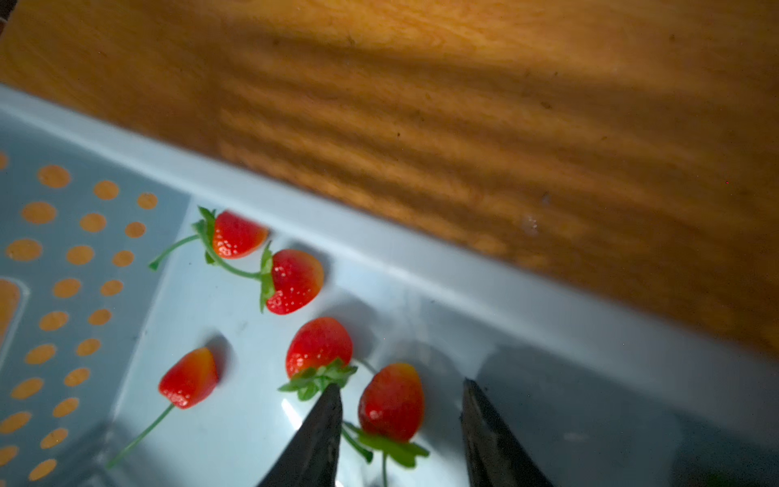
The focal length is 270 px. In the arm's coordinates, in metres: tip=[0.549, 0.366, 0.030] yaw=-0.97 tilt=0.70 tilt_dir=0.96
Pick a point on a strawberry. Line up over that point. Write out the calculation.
Strawberry: pixel (392, 404)
Spot straight below the gripper: (392, 398)
Error right in the picture: about 0.001 m
Error up in the picture: about -0.001 m
Picture right, in the arm's axes = (cos(yaw), sin(yaw)) = (cos(-0.97), sin(-0.97)) = (0.565, -0.825)
Picture up, in the arm's axes = (-sin(yaw), cos(yaw)) = (0.825, 0.565)
Move = error right * picture right + error up * picture up = 0.001 * (0.565, -0.825) + (-0.001) * (0.825, 0.565) = (0.000, -0.001) m
Goal = tip + move = (0.549, 0.366) + (0.000, -0.001) = (0.549, 0.365) m
Distance to move = sqrt(0.000^2 + (-0.001)^2) = 0.001 m
Already lined up (within 0.02 m)? 0.001 < 0.02, so yes
